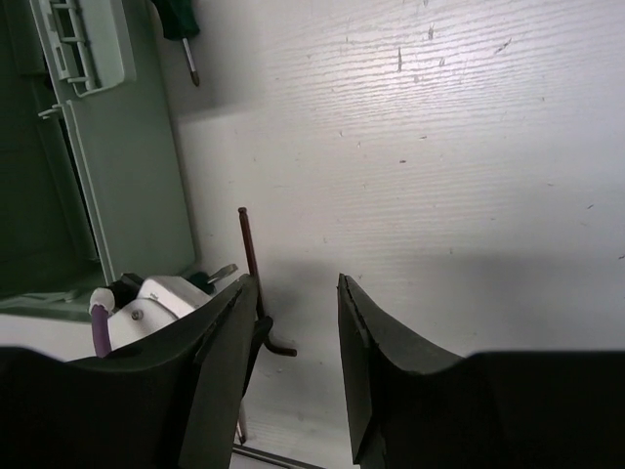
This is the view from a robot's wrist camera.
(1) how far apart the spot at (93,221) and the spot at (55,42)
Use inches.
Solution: 4.6
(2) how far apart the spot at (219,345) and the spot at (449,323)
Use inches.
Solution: 9.5
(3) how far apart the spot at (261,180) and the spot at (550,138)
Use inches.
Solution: 8.5
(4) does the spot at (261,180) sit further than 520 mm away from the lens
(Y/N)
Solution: N
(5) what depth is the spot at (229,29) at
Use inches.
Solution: 12.1
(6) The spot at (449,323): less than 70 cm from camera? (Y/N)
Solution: Y
